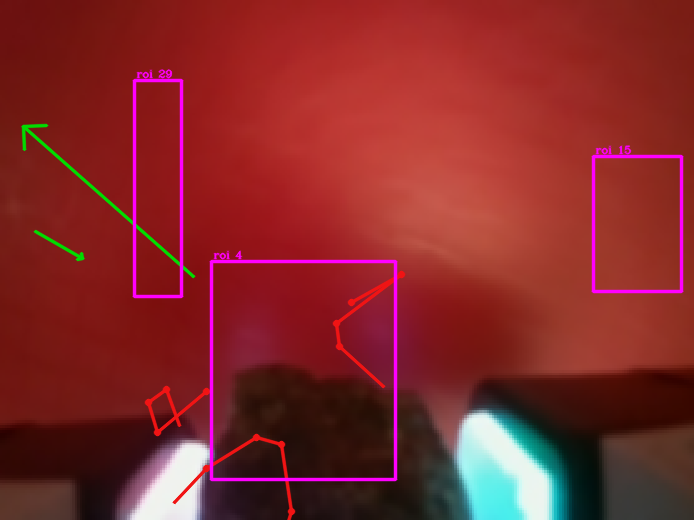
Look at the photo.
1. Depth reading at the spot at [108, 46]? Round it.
3 inches or so.
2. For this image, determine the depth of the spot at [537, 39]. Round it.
I'd estimate 4 inches.
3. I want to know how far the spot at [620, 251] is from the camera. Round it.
It's roughly 4 inches from the lens.
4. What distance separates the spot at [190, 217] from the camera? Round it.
Roughly 3 inches from the viewpoint.
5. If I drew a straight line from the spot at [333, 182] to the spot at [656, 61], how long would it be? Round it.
It comes to 3 inches.
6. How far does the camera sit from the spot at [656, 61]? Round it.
4 inches, roughly.
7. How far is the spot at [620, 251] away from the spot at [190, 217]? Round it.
Straight line: 4 inches.
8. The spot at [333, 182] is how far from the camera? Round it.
Depth: 4 inches.
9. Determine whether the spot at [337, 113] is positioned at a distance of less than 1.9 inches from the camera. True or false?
false
